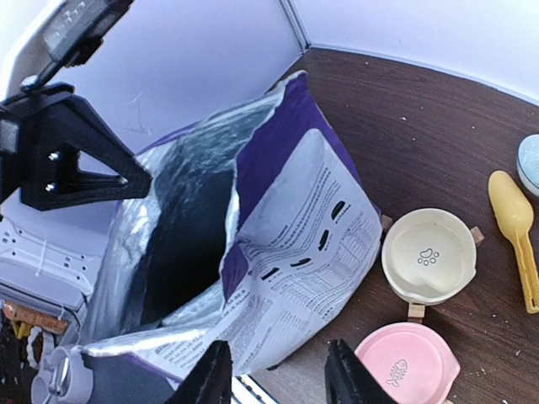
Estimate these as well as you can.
Relative to the gripper's current aim, how far over and up or down is the pink bowl located at (405,355)? Answer: 6.4 inches right and 8.2 inches down, then it's aligned.
By how much, and which way, is the scoop located at (514,210) off to the side of the gripper? Answer: Around 13.2 inches right.
Tell me how much farther the gripper must advance to line up with the scoop located at (514,210). Answer: About 8.3 inches, forward only.
